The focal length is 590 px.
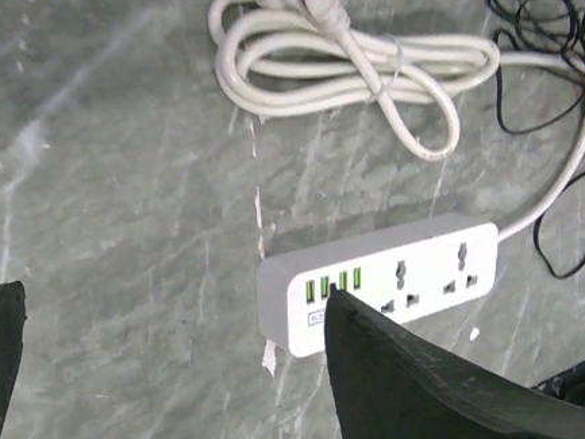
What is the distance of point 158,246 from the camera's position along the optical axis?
28.8 centimetres

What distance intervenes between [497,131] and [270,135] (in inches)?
7.07

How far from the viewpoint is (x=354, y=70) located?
1.035 feet

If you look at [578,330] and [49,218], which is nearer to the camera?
[49,218]

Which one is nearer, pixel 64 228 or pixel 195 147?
pixel 64 228

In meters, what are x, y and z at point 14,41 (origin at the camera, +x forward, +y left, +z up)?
(0.229, 0.116, 0.075)

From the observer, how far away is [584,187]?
48.6cm

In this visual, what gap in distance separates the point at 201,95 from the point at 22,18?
0.090 metres

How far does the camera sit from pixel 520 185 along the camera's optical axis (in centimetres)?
44.1

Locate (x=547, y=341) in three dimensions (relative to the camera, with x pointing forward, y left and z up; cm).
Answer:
(50.5, -20.2, -9.8)

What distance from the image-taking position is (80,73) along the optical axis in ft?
0.813

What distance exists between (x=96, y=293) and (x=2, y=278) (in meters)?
0.046

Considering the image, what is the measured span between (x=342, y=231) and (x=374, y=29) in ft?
0.380

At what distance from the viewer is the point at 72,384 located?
0.275m

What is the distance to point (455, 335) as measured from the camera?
1.434ft

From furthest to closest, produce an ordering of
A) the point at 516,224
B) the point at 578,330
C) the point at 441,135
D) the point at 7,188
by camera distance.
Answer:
the point at 578,330
the point at 516,224
the point at 441,135
the point at 7,188

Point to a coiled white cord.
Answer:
[355,64]

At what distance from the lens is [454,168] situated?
39.8 centimetres

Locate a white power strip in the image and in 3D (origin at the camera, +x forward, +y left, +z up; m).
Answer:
(383,282), at (0.339, -0.049, -0.036)
